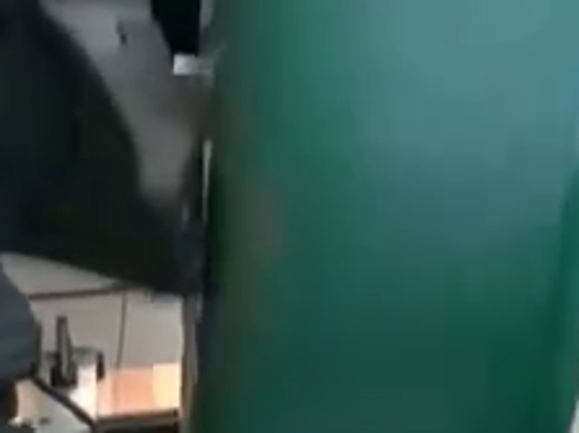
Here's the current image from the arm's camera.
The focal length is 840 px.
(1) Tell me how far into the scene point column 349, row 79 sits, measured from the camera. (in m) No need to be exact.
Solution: 0.08 m
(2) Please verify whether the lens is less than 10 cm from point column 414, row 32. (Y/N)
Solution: Y
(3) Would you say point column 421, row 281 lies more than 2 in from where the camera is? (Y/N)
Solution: Y
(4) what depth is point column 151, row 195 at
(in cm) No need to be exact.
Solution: 10 cm
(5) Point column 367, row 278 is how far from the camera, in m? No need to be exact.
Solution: 0.08 m
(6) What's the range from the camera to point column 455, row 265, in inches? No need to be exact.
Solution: 3 in
